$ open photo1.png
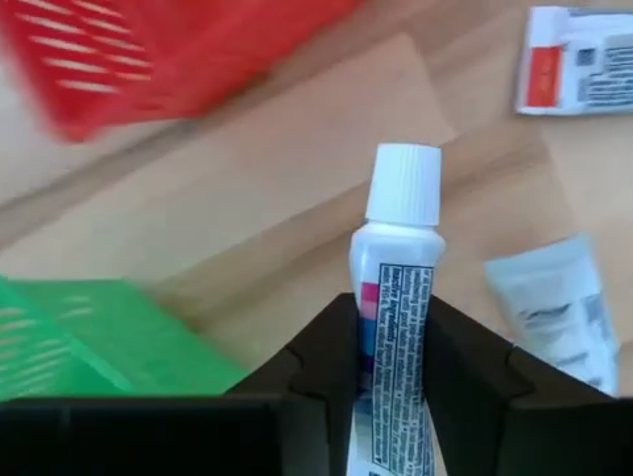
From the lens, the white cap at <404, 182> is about 9.4 centimetres away.
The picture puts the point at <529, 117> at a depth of 14.4 centimetres.
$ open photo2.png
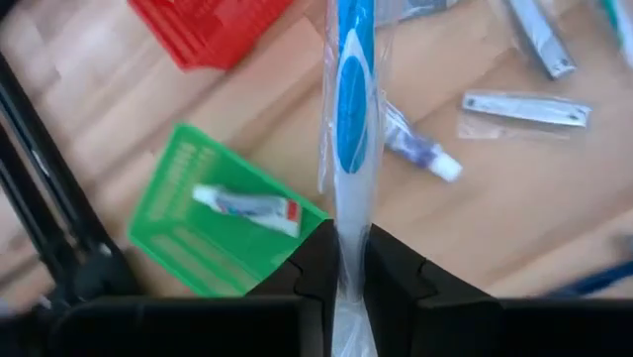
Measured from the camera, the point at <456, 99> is 25.1 centimetres away.
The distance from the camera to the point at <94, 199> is 35.9 centimetres.
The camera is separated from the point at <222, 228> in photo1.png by 17.4 centimetres.
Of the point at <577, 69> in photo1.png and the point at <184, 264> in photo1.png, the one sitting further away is the point at <184, 264> in photo1.png.
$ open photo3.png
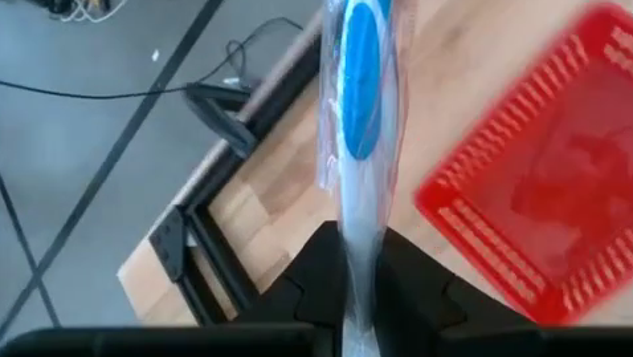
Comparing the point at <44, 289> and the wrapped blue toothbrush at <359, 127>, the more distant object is the point at <44, 289>.
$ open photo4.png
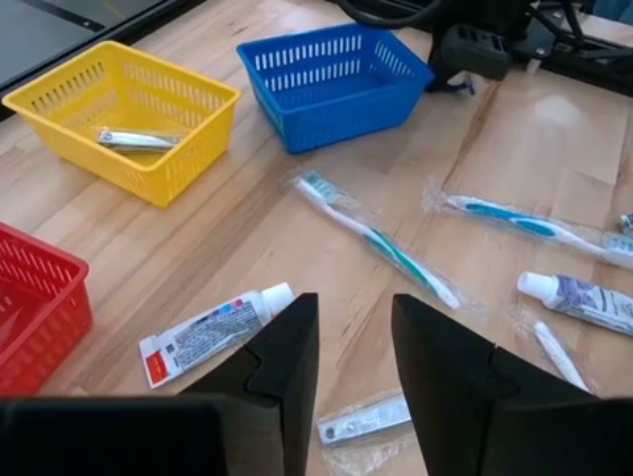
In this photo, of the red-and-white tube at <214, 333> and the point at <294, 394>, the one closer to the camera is the point at <294, 394>.
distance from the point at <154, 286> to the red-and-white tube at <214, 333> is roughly 6.5 centimetres
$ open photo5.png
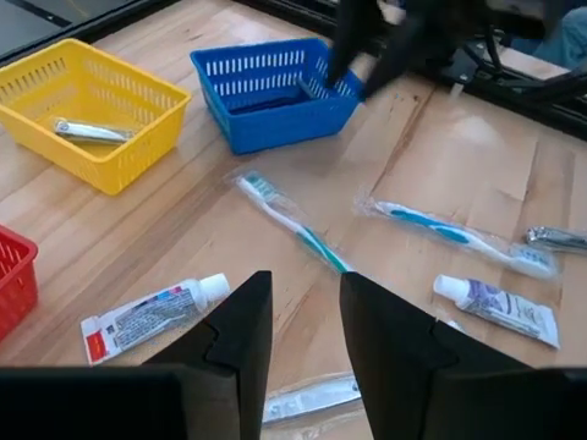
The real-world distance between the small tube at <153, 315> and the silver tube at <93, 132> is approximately 20.0 centimetres.
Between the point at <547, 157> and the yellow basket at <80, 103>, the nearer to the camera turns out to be the yellow basket at <80, 103>.
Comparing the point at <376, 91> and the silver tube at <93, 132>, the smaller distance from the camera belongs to the point at <376, 91>.
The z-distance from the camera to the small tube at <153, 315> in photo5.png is 26.4 centimetres.
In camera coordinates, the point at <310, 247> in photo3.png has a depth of 9.0 centimetres.
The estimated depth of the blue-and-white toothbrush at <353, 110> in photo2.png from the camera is 8.4 centimetres.
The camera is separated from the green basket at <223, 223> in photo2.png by 31.2 centimetres.
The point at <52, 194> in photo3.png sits 227.8 centimetres from the camera.
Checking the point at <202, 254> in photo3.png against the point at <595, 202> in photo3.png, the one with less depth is the point at <595, 202> in photo3.png.
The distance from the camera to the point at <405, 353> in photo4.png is 9.2 centimetres.
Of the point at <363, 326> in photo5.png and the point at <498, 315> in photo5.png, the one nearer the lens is the point at <363, 326> in photo5.png.
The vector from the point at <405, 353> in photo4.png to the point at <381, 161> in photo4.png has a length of 32.0 centimetres.
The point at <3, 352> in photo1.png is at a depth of 14.9 centimetres.
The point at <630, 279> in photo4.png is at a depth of 32.9 centimetres.
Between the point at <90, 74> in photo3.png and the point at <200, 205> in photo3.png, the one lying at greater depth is the point at <90, 74> in photo3.png.
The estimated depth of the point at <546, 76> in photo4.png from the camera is 50.2 centimetres.
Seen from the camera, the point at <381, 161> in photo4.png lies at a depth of 39.5 centimetres.
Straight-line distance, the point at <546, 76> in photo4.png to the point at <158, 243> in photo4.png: 47.4 centimetres.
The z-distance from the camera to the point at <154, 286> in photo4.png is 30.4 centimetres.
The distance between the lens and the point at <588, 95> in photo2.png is 22.7 centimetres.
